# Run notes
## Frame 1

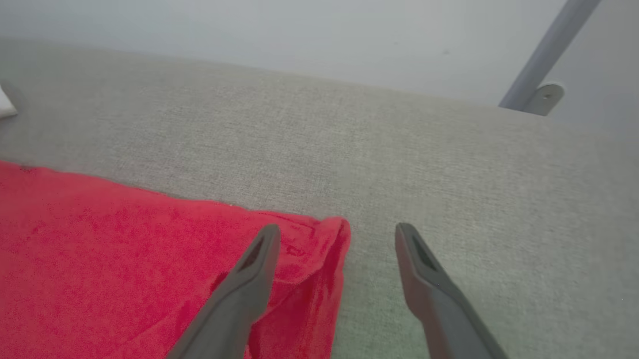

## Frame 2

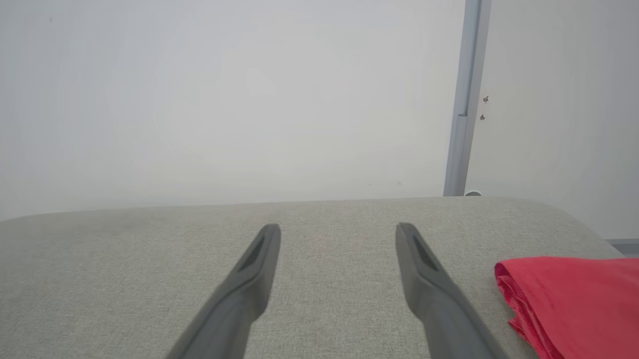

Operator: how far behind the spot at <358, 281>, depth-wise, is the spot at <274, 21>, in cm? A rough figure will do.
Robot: 26 cm
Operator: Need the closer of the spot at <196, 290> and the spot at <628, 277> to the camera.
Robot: the spot at <628, 277>
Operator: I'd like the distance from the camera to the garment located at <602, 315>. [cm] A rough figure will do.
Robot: 19 cm
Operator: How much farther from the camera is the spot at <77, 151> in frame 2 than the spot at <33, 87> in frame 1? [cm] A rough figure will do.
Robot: 42 cm
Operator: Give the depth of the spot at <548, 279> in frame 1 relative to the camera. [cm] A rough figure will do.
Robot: 17 cm
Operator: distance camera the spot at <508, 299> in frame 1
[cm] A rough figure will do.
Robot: 16 cm
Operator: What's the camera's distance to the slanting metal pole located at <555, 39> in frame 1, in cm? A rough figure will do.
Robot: 36 cm
